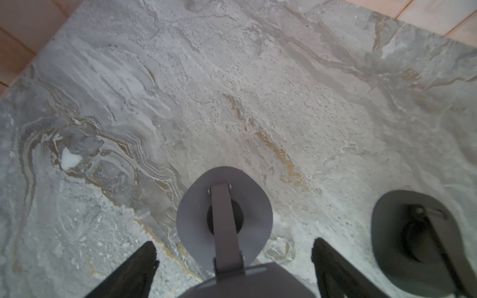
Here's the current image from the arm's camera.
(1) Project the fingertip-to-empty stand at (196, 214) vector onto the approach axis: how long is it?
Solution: approx. 0.053 m
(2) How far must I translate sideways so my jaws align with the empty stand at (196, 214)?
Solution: 0.033 m to the left
